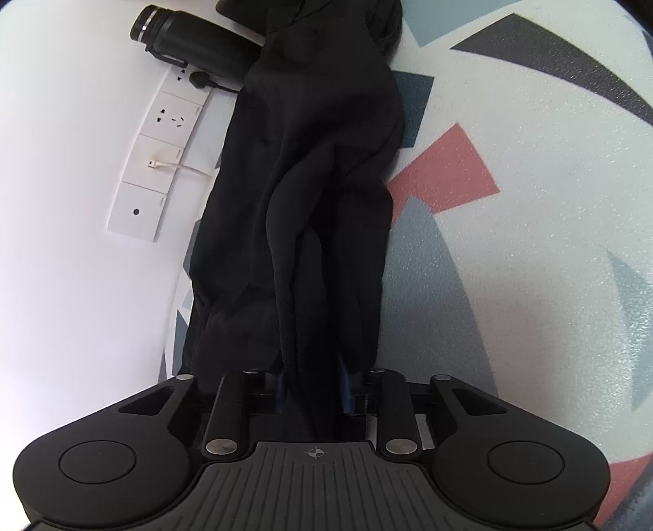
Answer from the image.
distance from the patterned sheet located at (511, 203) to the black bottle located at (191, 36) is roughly 47.9 centimeters
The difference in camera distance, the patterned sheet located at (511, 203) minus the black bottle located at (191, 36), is -21.1 centimeters.
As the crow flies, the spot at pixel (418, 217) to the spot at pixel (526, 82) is 9.7 centimeters.
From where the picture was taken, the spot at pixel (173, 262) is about 50.3 centimeters away.
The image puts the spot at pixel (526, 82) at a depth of 9.7 centimeters.
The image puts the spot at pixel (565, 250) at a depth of 8.4 centimeters.
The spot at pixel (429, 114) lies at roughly 14.8 centimeters from the camera.
